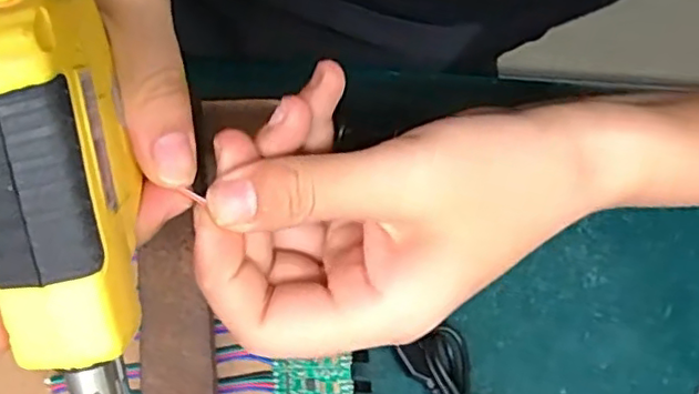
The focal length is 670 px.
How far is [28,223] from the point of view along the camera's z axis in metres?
0.133

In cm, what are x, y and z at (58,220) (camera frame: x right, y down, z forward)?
(-6.2, 0.5, 13.4)

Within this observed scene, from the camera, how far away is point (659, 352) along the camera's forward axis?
328 millimetres

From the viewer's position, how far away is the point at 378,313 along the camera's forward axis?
18.7 cm

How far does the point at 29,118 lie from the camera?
12.9 centimetres

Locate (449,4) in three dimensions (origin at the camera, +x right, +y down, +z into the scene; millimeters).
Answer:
(40, -84, 309)

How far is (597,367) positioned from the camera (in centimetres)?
32.3

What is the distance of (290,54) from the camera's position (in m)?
0.341

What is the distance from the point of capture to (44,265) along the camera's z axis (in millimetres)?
136

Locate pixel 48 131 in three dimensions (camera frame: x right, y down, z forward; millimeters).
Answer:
(-63, -14, 130)

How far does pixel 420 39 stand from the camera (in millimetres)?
339

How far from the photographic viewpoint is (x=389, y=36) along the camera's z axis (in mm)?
340
